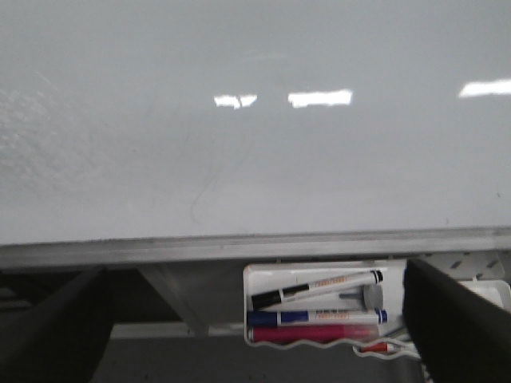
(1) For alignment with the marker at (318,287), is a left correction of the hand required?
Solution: nope
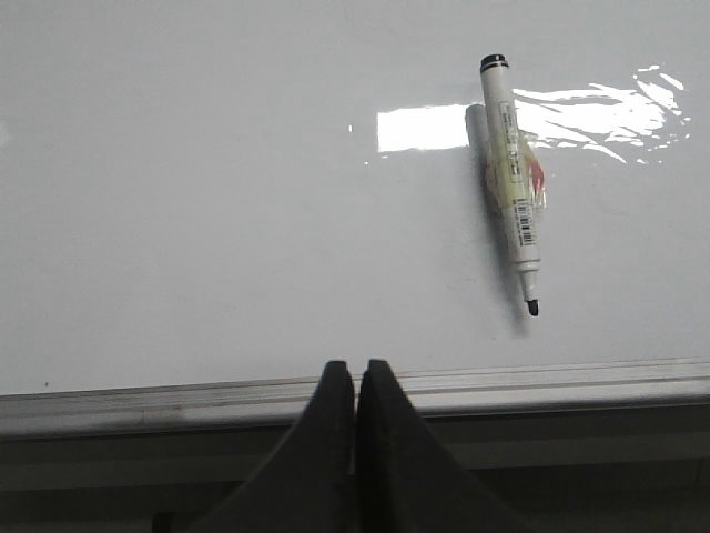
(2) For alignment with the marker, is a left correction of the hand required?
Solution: nope
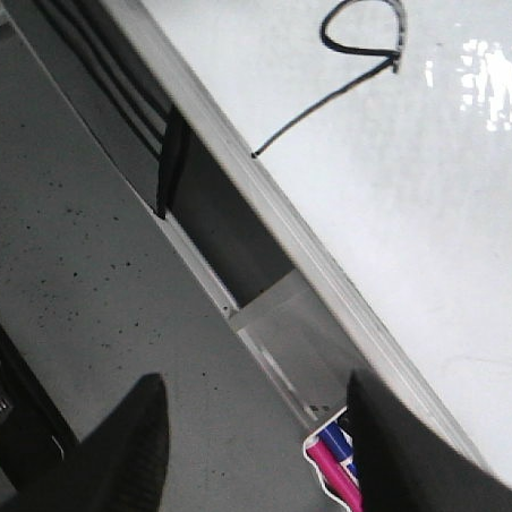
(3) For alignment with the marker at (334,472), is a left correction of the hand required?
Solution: nope
